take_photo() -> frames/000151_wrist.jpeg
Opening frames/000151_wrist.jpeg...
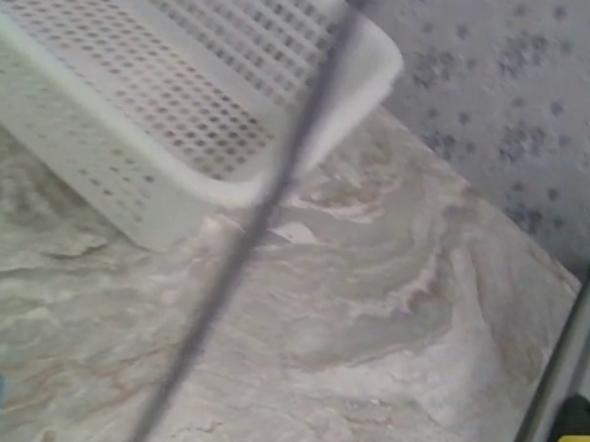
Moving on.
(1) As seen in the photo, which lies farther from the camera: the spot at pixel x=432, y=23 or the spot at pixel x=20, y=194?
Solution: spot at pixel x=432, y=23
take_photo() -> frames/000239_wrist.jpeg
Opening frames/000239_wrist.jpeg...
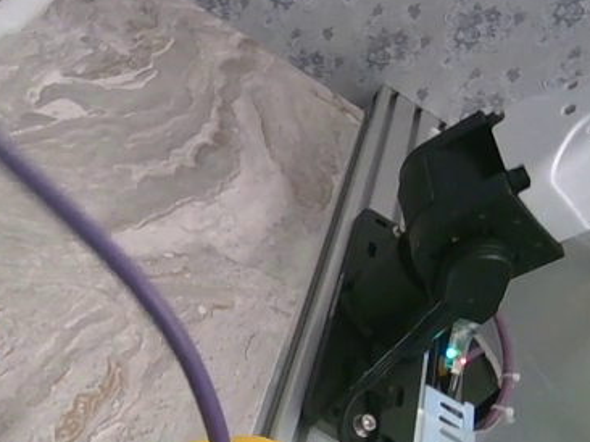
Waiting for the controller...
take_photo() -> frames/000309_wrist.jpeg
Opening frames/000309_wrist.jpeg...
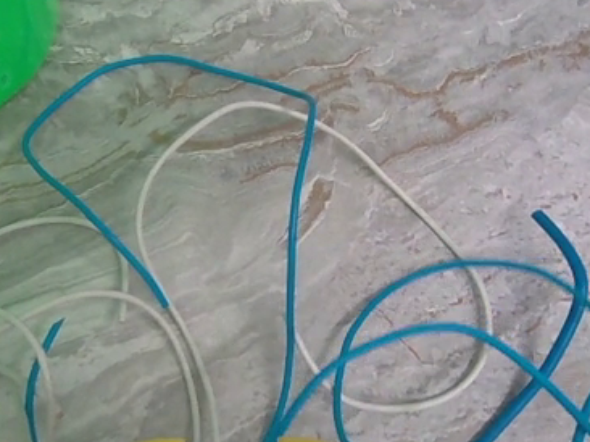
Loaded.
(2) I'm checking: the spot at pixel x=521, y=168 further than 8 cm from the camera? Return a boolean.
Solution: true
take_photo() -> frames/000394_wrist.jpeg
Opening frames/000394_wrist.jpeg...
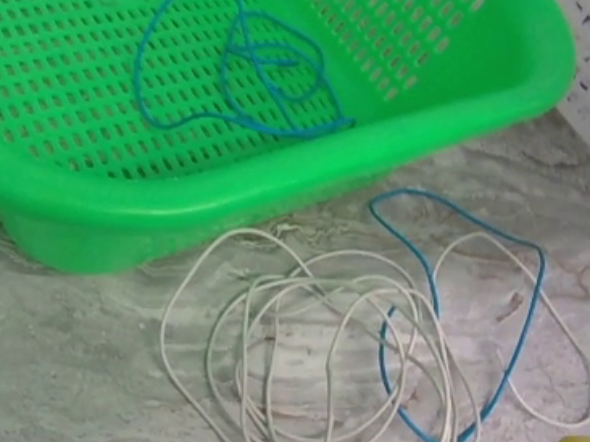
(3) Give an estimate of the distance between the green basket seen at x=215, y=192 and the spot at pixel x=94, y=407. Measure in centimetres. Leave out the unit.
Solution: 10.1
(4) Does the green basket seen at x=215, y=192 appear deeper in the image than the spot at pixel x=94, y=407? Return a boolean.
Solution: false
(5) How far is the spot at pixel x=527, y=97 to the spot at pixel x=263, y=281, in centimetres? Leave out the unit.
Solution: 12.3
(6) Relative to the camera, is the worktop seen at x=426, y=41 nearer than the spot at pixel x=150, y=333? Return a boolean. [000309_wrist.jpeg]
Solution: false
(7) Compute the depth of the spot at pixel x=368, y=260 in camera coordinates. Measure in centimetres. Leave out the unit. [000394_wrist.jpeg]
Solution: 29.6
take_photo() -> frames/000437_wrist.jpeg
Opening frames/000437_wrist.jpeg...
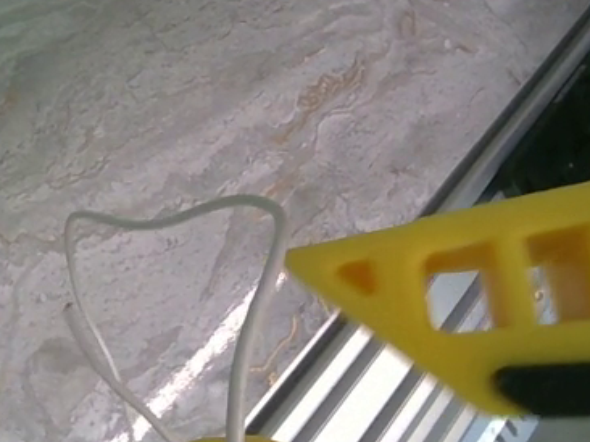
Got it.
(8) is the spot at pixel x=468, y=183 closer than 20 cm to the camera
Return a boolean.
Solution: false
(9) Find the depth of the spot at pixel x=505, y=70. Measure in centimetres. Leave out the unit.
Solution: 40.7
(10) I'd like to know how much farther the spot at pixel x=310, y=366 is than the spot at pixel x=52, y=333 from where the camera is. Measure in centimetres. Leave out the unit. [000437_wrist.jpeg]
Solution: 6.1
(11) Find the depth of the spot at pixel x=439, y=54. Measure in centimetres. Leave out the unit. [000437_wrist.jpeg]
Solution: 37.8
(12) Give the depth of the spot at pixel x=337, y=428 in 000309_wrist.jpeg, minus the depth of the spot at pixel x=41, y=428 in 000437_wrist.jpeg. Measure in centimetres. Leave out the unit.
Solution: -7.6
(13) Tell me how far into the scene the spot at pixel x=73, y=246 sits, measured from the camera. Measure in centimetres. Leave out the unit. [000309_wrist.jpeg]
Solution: 16.4
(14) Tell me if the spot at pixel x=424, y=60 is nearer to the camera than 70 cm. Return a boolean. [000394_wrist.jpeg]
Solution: true
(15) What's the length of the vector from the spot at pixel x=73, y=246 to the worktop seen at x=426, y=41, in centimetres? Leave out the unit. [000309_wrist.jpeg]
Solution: 12.2
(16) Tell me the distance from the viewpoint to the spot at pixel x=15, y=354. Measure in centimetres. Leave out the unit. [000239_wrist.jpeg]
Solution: 29.5
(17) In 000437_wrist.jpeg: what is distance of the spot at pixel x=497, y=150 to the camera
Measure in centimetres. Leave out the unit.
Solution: 39.3
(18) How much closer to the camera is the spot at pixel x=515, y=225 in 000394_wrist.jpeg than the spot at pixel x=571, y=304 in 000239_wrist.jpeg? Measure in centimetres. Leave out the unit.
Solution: 23.8
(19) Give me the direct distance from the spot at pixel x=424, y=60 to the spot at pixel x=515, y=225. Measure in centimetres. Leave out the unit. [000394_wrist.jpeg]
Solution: 10.0
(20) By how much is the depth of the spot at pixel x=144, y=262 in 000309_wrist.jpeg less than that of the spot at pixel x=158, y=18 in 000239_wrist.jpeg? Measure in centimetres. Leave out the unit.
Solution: 38.0
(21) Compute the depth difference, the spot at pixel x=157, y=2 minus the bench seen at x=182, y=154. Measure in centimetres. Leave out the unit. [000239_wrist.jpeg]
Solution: 11.1
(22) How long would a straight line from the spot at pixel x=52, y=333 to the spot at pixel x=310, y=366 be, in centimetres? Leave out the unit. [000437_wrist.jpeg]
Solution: 12.2
